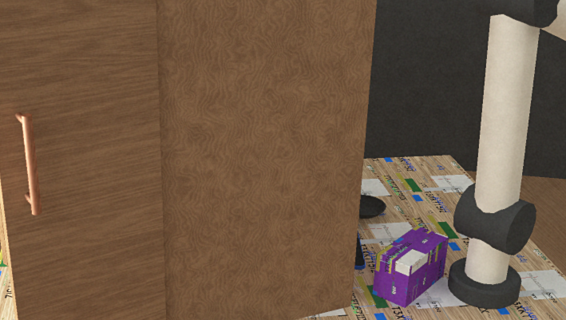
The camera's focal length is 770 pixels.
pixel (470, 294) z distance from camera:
1.3 m
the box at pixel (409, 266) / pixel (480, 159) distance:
0.2 m
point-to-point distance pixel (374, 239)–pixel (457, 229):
0.2 m
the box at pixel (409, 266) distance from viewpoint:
1.2 m
